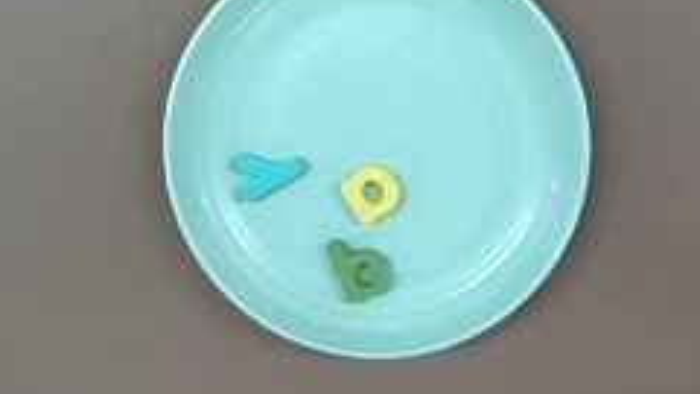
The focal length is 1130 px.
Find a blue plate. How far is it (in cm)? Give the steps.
Location: (363, 53)
Edges: (164, 145), (590, 145)
Size in pixels = 590 - 164 = 426 px
Real size: about 19.8 cm
Depth = focal length * real size / size in pixels = 1130 * 19.8 / 426 = 52.5 cm
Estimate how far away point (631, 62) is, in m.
0.538
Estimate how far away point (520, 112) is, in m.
0.537
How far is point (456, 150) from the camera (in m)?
0.543
